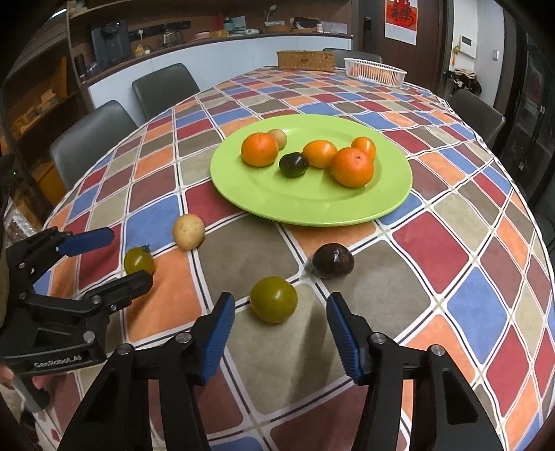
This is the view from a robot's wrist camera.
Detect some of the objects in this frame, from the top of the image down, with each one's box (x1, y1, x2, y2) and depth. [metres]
brown wicker basket: [277, 51, 335, 72]; 0.662 m
white plastic basket: [344, 58, 407, 87]; 0.551 m
gray chair: [132, 63, 200, 121]; 0.737 m
green oval plate: [210, 114, 412, 226]; 0.189 m
small beige potato: [267, 129, 287, 150]; 0.229 m
orange tangerine: [241, 133, 279, 167]; 0.203 m
orange tangerine: [330, 147, 374, 188]; 0.175 m
dark purple fruit: [279, 152, 309, 178]; 0.195 m
small beige potato: [173, 214, 205, 250]; 0.154 m
dark purple fruit: [311, 243, 355, 278]; 0.134 m
green tomato: [250, 276, 298, 323]; 0.117 m

